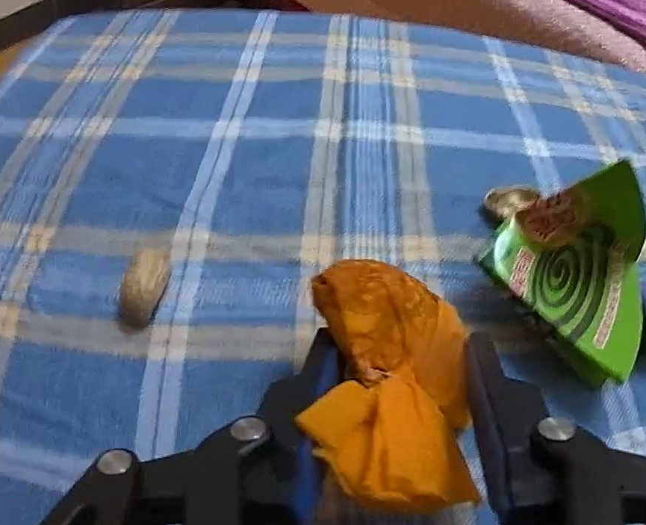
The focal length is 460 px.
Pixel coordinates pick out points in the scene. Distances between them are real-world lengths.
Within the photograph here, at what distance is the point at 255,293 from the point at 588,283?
0.114 m

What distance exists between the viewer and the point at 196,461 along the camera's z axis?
0.074m

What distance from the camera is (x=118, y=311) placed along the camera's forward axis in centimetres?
14.6

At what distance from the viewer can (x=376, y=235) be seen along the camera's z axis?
0.558ft

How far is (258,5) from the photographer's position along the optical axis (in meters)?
1.323

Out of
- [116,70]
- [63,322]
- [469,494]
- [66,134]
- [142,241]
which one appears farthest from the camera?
[116,70]

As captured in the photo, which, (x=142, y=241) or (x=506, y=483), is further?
(x=142, y=241)

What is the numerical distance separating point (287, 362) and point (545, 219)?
9.9 cm

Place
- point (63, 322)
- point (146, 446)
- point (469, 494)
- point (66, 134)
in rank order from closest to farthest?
point (469, 494) < point (146, 446) < point (63, 322) < point (66, 134)

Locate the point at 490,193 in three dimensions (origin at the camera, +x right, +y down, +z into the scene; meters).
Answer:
(0.070, -0.029, 0.182)

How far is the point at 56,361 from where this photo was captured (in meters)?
0.133

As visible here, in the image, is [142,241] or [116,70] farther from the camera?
[116,70]

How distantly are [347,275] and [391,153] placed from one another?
96 mm

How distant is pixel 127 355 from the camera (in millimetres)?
138

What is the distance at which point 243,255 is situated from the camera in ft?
0.531

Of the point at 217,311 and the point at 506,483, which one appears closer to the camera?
the point at 506,483

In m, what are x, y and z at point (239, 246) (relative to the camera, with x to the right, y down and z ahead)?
(-0.030, -0.005, 0.164)

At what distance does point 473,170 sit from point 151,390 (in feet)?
0.521

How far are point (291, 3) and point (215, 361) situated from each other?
127.1 cm

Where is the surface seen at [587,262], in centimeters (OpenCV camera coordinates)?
(9.2, 0.1, 14.2)

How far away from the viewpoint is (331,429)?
8.8cm

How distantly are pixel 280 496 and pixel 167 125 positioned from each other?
0.586 ft

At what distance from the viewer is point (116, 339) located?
0.140 meters
